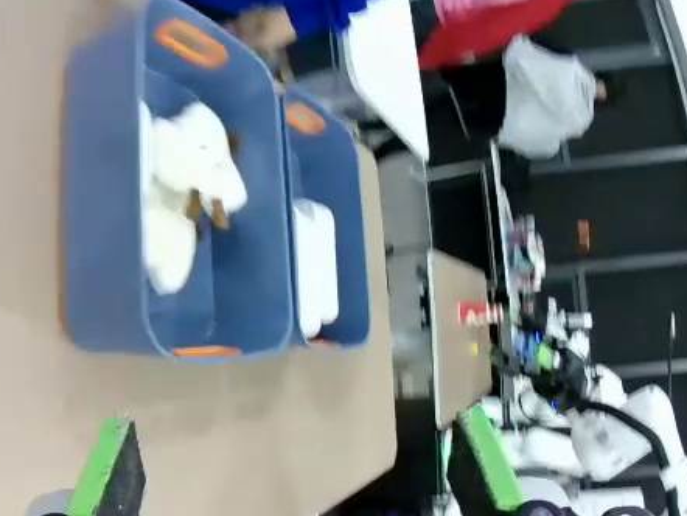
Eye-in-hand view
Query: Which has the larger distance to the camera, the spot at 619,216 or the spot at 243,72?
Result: The spot at 619,216
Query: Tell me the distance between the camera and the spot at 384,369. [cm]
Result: 101.9 centimeters
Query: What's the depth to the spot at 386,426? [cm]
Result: 100.6 centimeters
